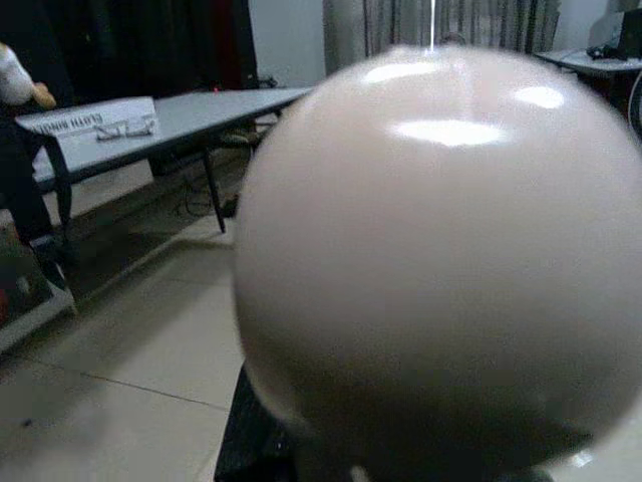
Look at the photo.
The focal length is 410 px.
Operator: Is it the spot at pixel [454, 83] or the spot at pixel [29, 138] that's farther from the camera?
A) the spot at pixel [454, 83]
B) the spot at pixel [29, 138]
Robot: B
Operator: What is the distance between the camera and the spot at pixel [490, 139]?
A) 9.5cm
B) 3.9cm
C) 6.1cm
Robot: C
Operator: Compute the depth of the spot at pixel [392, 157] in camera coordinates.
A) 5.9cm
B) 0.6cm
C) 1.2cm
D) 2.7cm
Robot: A
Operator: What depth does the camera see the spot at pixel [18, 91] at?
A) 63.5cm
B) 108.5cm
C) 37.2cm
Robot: A
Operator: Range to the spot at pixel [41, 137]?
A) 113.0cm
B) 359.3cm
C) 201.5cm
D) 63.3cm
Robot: D
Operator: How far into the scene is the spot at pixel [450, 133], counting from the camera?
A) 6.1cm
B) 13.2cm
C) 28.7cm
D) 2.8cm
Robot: A
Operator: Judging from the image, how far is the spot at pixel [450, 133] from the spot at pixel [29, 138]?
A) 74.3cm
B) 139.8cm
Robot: A
